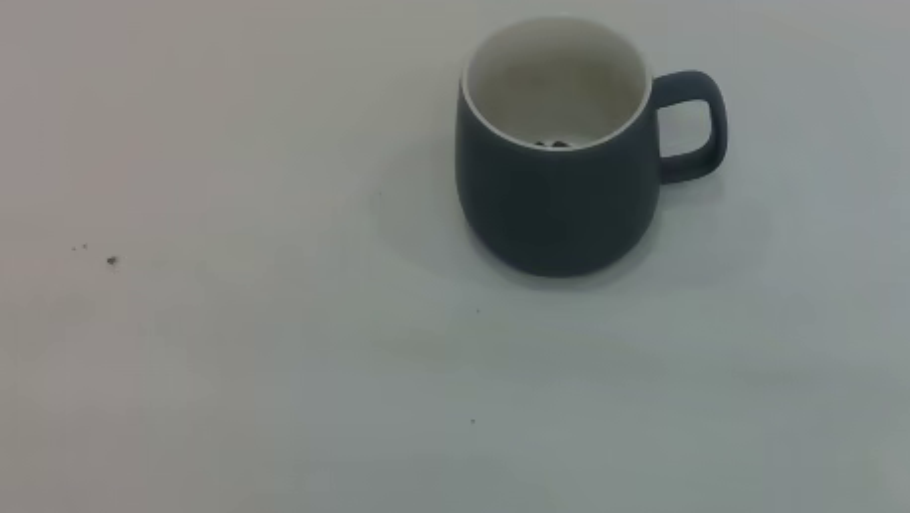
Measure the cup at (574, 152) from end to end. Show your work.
True size: about 11.1 cm
Edge pixels: (519, 269), (627, 43)
Apparent size = sqrt((627 - 519)^2 + (269 - 43)^2) = 250 px
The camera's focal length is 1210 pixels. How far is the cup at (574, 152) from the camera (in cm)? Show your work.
Depth = focal length * true size / apparent size = 1210 * 11.1 / 250 = 53.7 cm
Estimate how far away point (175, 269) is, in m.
0.56
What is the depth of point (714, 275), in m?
0.57
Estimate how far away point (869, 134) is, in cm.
61.5
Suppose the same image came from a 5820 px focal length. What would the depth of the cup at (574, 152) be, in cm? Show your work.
Depth = focal length * true size / apparent size = 5820 * 11.1 / 250 = 258.4 cm
